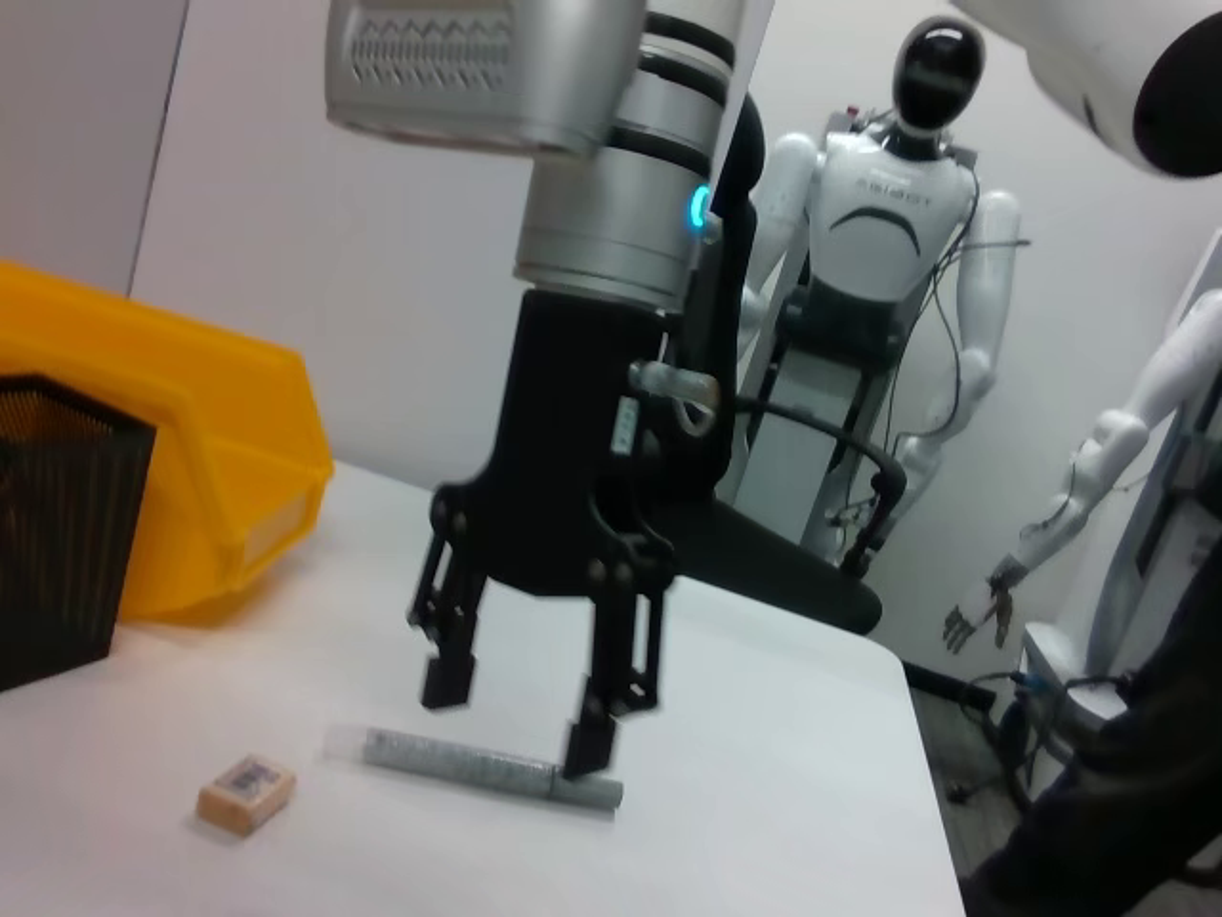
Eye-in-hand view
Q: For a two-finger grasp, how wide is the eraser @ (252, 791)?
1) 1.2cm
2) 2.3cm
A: 2
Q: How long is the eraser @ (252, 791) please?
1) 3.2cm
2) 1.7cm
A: 1
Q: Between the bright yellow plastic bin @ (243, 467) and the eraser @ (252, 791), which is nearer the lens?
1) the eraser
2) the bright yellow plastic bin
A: 1
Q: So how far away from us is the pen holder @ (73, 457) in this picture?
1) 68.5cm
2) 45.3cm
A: 2
